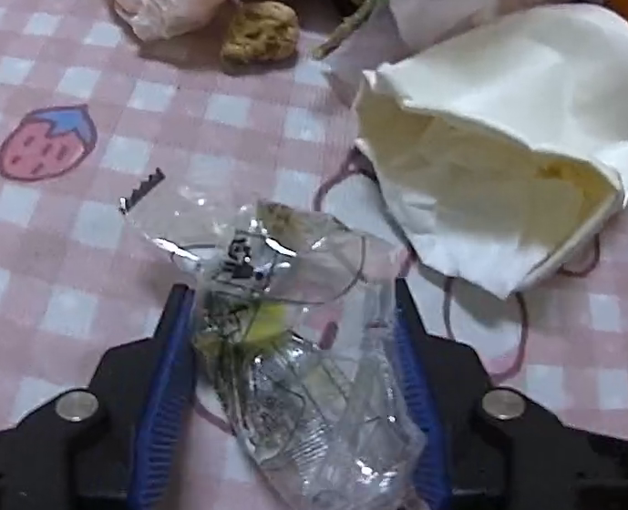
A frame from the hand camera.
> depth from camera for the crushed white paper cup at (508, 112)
0.136 m.
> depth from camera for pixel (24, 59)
0.156 m.
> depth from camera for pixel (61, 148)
0.143 m.
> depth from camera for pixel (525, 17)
0.141 m.
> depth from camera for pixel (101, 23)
0.170 m.
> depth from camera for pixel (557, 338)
0.146 m.
